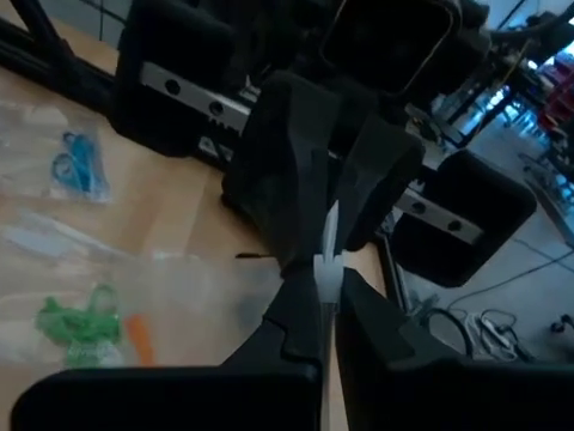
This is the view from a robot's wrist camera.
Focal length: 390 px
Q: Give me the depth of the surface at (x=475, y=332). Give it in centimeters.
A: approximately 194.9 cm
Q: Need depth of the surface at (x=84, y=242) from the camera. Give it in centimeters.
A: approximately 37.0 cm
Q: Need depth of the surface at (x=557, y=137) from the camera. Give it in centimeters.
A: approximately 461.7 cm
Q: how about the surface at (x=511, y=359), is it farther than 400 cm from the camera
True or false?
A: false
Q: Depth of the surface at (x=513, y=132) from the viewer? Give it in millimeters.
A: approximately 4855 mm
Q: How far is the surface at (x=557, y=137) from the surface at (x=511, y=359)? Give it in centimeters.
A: approximately 378.6 cm
